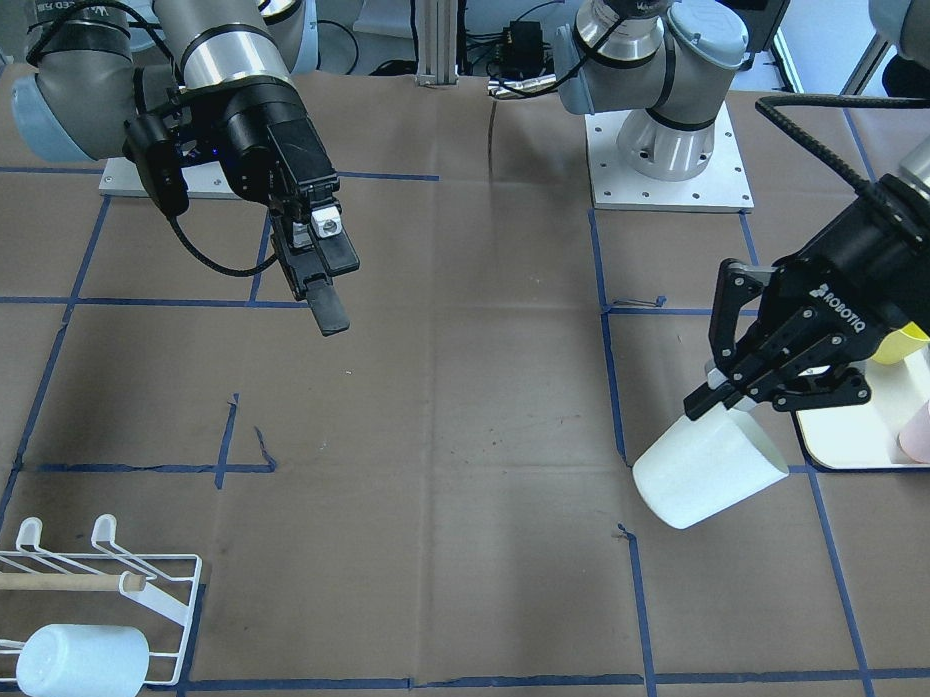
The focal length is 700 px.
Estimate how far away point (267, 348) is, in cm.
93.0
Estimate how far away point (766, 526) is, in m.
0.83
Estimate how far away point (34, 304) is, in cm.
94.4
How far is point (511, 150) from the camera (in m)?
1.12
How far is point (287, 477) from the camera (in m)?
0.84
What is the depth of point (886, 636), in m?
0.78
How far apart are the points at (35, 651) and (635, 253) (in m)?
0.86
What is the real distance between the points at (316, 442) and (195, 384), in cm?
18.2
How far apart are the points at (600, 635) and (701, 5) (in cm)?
82.7
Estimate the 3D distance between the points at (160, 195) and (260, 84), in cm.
10.9
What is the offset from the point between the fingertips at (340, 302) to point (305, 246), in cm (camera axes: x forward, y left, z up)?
2.7, 3.2, 4.4
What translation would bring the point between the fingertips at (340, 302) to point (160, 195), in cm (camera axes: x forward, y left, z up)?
1.9, 13.6, 8.0
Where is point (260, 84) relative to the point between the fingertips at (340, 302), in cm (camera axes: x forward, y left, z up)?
1.4, 6.1, 15.9
